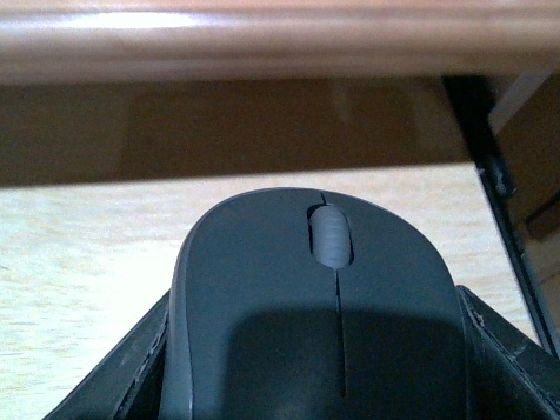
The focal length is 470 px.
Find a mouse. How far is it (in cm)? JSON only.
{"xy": [314, 361], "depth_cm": 7.8}
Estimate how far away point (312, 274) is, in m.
0.088
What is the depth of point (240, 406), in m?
0.072
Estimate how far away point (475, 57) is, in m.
0.141
